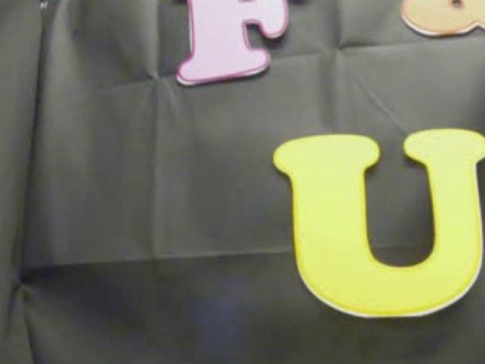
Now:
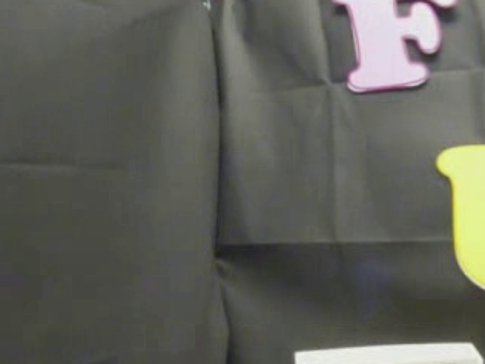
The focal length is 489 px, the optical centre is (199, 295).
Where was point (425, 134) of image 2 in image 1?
[264, 127]
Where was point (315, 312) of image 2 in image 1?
[138, 347]
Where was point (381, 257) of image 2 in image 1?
[210, 275]
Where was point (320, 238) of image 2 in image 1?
[134, 255]
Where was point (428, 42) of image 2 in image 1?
[273, 25]
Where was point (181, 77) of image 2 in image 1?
out of view
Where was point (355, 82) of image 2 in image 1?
[185, 73]
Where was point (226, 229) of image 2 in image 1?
[31, 249]
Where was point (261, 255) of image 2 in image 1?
[71, 279]
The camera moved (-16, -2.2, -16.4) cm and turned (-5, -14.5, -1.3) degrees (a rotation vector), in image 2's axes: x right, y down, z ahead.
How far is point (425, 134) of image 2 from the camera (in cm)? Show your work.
Same point in image 1: (264, 127)
Lens distortion: too large to triangulate
Estimated depth ~ 92.5 cm
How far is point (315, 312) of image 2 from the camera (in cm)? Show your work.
Same point in image 1: (138, 347)
Lens distortion: too large to triangulate
Estimated depth ~ 109.4 cm
